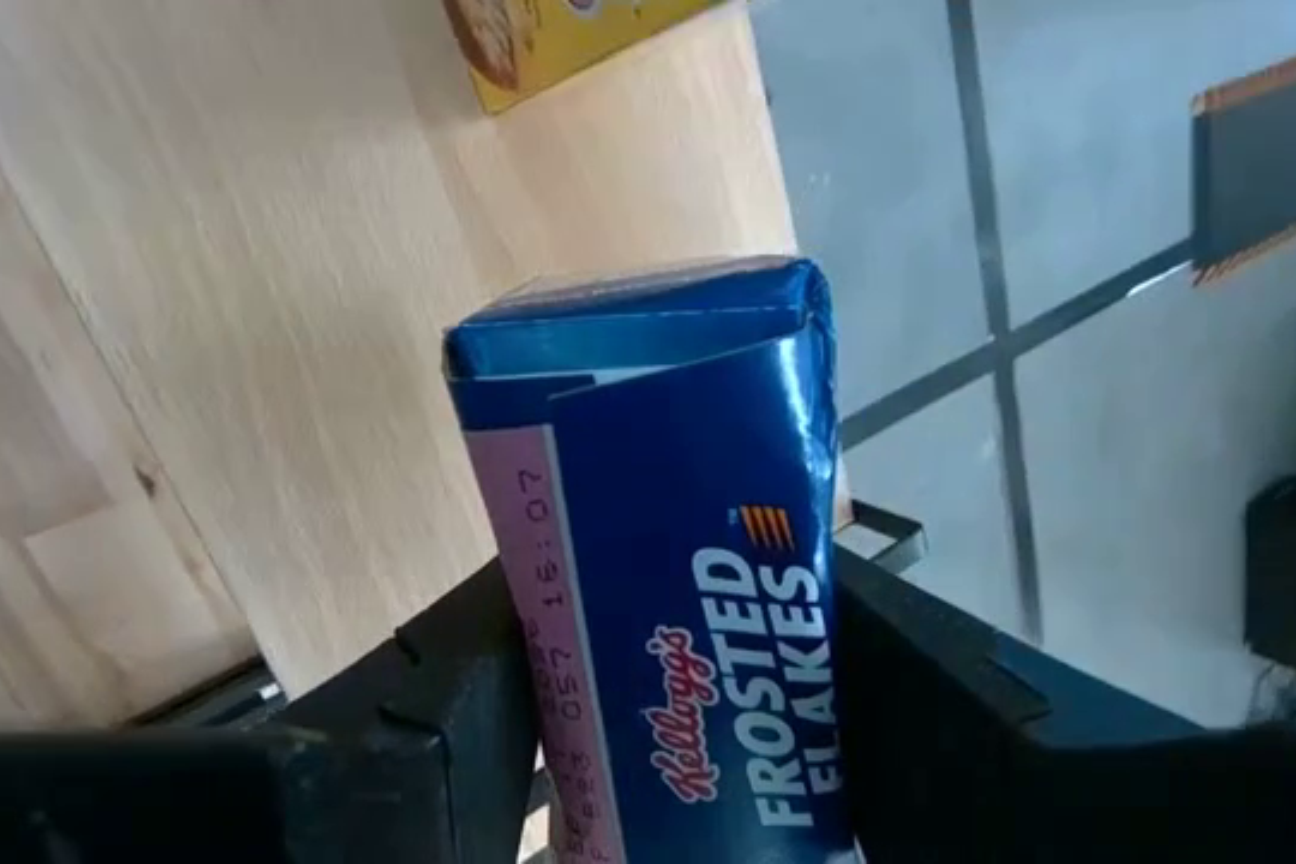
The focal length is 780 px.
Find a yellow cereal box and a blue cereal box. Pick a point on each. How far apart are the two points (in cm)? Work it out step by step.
Yellow cereal box: at (531, 39), depth ~ 16.2 cm
Blue cereal box: at (644, 382), depth ~ 7.0 cm
Offset across the image ~ 8.0 cm
Depth offset = 16.2 - 7.0 = 9.2 cm
Straight-line distance = sqrt(offset across the image**2 + depth offset**2) = sqrt(8.0**2 + 9.2**2) = 12.2 cm
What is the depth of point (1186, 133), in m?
2.01
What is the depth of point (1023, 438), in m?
1.95
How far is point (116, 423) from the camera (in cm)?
30.6
